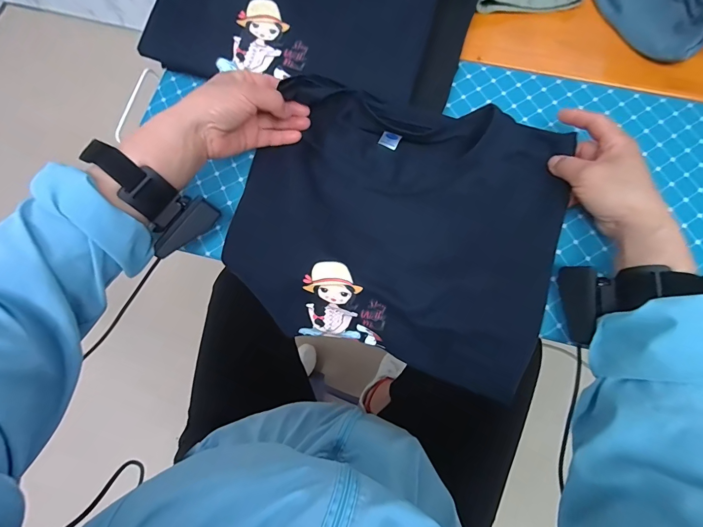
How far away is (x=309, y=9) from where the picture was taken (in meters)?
0.401

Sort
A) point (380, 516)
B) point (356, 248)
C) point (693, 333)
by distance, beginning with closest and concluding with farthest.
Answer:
point (380, 516), point (693, 333), point (356, 248)

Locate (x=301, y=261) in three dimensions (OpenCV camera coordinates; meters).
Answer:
(-0.048, -0.002, 0.338)

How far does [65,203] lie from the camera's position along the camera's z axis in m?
0.263

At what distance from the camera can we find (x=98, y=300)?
0.960 ft

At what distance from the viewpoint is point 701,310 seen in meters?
0.248

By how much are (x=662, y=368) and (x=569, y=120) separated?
0.793ft

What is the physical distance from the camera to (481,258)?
0.337 meters

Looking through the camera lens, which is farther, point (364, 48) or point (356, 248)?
point (364, 48)

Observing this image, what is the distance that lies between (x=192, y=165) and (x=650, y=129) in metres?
0.477

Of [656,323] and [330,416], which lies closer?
[656,323]

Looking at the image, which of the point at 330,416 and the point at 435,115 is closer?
the point at 435,115

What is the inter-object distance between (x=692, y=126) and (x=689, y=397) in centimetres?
31.3

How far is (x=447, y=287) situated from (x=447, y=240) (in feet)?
0.156

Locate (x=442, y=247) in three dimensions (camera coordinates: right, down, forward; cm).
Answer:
(8.9, -1.5, 34.6)

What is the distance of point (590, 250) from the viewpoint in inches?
13.85

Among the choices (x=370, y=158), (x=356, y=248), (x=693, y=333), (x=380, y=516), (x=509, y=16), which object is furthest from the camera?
(x=509, y=16)

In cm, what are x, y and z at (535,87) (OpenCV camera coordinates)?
(21.0, -20.1, 40.3)

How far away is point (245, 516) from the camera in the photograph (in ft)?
0.633

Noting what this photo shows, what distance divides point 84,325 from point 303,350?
2.411ft

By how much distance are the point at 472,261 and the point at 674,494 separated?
205 millimetres

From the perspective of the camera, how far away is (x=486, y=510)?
1.546 feet

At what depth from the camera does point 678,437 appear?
0.229 meters
